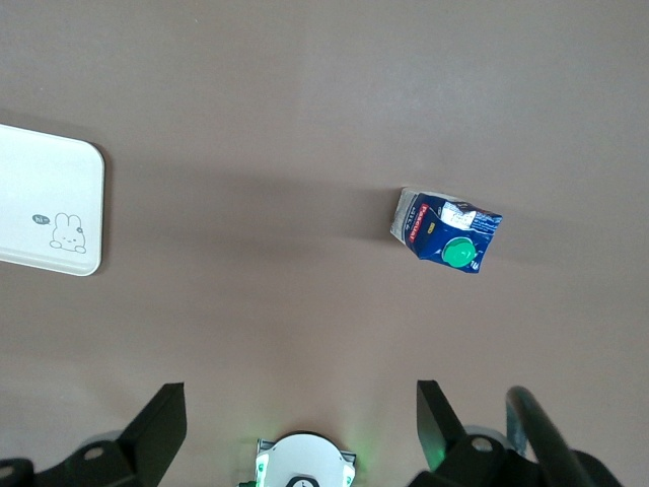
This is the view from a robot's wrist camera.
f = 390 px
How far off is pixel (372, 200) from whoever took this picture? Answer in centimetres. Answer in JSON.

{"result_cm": 59.8}

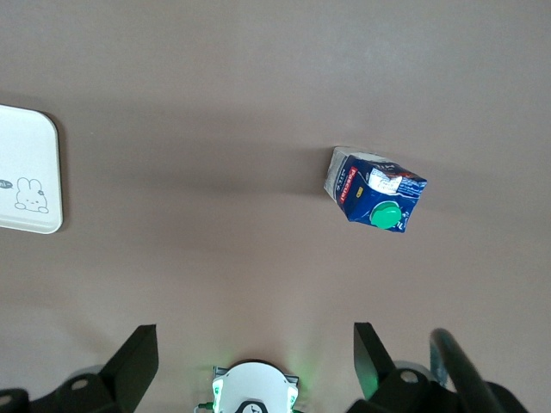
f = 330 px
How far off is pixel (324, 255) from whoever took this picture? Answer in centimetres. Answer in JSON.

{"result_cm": 61.3}

